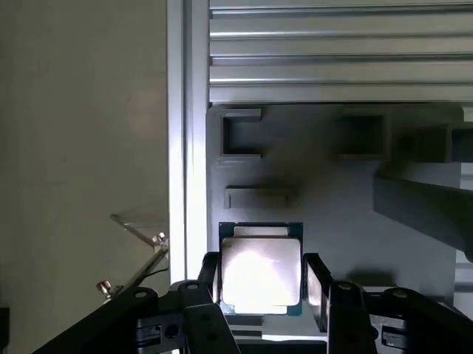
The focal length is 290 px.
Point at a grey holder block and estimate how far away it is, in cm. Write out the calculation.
Position in the image: (239, 198)
Edges: (224, 198), (290, 198)
Size in pixels = 290 - 224 = 66 px
True size ≈ 5.4 cm
Distance = focal length · true size / size in pixels = 290 · 5.4 / 66 = 23.7 cm
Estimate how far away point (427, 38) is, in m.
0.240
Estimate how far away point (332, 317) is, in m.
0.084
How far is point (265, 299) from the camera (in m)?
0.140
